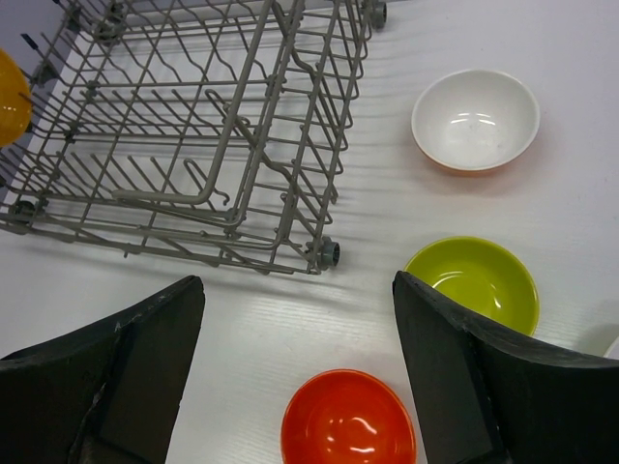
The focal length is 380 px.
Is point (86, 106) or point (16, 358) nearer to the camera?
point (16, 358)

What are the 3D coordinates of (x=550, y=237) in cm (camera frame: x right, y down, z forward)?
(23.0, 0.3, 36.4)

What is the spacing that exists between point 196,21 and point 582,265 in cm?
60.5

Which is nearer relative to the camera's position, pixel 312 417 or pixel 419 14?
pixel 312 417

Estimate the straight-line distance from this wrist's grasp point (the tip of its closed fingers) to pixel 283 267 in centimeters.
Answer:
25.7

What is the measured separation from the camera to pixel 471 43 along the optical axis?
0.458 meters

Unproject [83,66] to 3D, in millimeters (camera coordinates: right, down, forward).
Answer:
(-360, -266, 597)

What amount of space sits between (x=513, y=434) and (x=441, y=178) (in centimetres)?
37.7

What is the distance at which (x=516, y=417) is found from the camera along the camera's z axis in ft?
0.201

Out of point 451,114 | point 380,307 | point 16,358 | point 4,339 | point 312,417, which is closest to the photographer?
point 16,358

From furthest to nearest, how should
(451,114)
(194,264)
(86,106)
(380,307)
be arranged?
(86,106), (194,264), (451,114), (380,307)

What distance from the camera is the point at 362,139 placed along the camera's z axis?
1.497 feet

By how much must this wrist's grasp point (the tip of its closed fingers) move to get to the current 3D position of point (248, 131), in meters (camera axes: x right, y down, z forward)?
(-0.032, -0.080, 0.075)

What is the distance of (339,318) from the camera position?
0.396 m

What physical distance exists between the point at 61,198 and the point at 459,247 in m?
0.509

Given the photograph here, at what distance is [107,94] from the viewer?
0.573m

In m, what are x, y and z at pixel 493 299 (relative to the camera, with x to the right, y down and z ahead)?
(0.169, 0.060, 0.352)

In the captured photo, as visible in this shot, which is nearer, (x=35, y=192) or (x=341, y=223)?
(x=341, y=223)

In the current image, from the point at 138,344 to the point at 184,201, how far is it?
4.43 inches

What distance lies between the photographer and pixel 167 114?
1.746 feet

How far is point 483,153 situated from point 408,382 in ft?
0.817

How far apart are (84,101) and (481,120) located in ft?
1.846

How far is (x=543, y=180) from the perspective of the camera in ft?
1.256

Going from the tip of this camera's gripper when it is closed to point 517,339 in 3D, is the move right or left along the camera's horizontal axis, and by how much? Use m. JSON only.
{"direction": "right", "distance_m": 0.050}

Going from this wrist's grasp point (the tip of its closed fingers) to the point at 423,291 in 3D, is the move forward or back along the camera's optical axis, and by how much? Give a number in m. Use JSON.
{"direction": "back", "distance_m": 0.030}

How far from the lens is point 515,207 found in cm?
38.2

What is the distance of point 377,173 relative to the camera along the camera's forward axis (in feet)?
1.433
